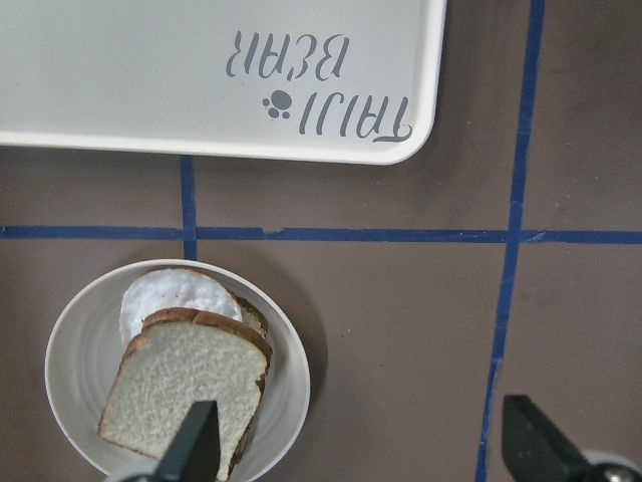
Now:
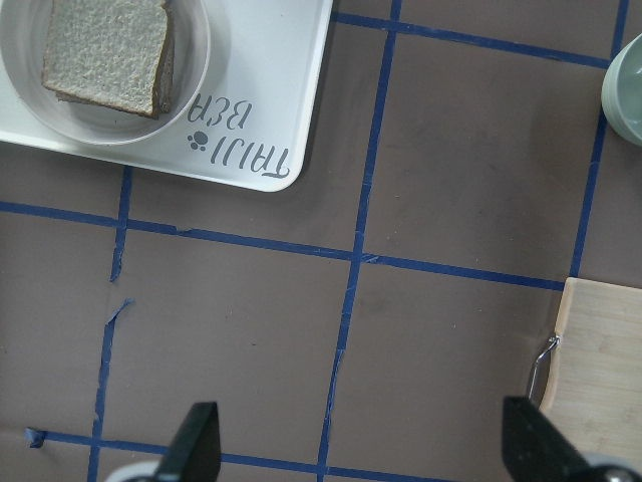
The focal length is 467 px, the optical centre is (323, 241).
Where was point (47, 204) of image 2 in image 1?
[87, 221]
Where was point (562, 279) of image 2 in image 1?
out of view
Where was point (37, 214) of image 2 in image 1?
[77, 236]
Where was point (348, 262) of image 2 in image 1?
[502, 245]
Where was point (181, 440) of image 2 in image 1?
on the gripper
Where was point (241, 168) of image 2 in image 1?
[343, 135]
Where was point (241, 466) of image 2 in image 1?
out of view
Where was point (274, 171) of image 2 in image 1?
[390, 132]
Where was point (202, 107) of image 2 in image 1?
[277, 55]
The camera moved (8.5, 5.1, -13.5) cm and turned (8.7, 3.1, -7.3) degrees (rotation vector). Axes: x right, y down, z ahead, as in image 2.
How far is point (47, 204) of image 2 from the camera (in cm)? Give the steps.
Same point in image 1: (87, 221)
Lens distortion: small
Corrected for the turn = (87, 221) rotated by (-8.7, -3.1, 7.3) degrees = (54, 260)
Disparity in y = 260 - 204 = 56 px
Pixels from centre = 260 - 241 = 19 px
Depth = (focal length * move down - pixels from centre * move ahead) / disparity = (467 * 5.1 - 19 * (-13.5)) / 56 = (2381.7 - (-256.5)) / 56 = 2638.2 / 56 = 47.1 cm
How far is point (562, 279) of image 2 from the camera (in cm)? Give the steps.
Same point in image 1: out of view, so can't triangulate
Depth by eye ~ 50.1 cm
